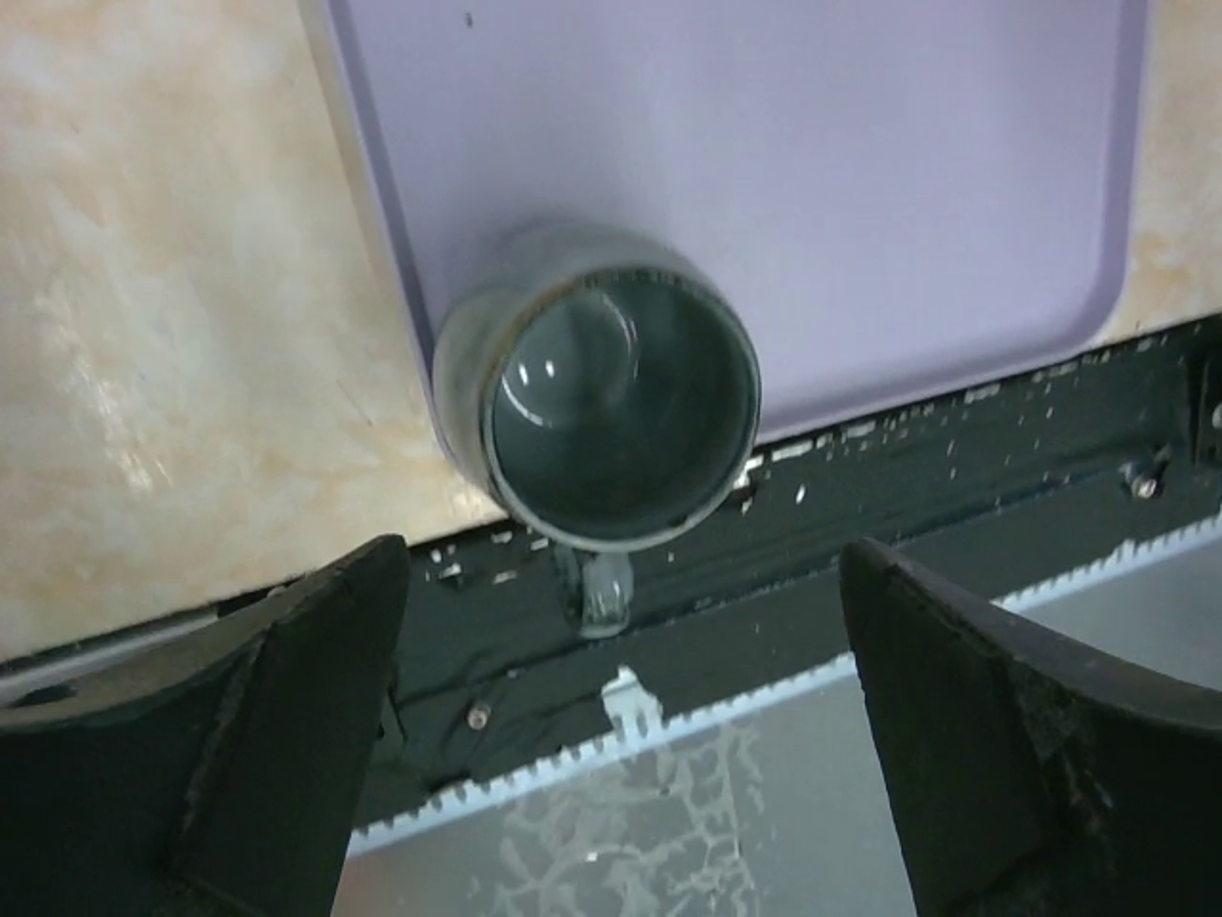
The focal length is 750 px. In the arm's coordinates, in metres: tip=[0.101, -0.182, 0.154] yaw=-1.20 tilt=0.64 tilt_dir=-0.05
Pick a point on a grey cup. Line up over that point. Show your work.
Grey cup: pixel (596, 411)
Where the gripper would land: (525, 414)
Error right in the picture ≈ 0.027 m
Error up in the picture ≈ -0.001 m
Picture right, in the arm's axes = (cos(yaw), sin(yaw)) = (cos(-1.20), sin(-1.20)) = (0.362, -0.932)
Picture up, in the arm's axes = (-sin(yaw), cos(yaw)) = (0.932, 0.362)
Move = error right × picture right + error up × picture up = 0.027 × (0.362, -0.932) + (-0.001) × (0.932, 0.362) = (0.009, -0.026) m
Target = tip + move = (0.101, -0.182) + (0.009, -0.026) = (0.110, -0.208) m
Length of the move = √(0.009² + (-0.026)²) = 0.028 m
Lined up to begin with (within 0.02 m)? 0.028 ≥ 0.02, so no
